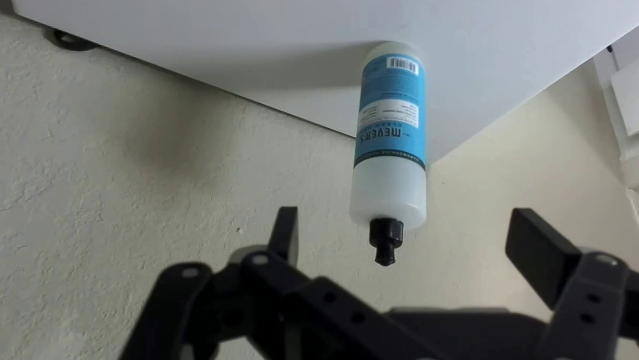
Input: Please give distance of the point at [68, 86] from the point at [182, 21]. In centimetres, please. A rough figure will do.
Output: 15 centimetres.
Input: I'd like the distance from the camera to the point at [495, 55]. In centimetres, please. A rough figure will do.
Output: 38 centimetres.
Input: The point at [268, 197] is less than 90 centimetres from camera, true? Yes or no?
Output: Yes.
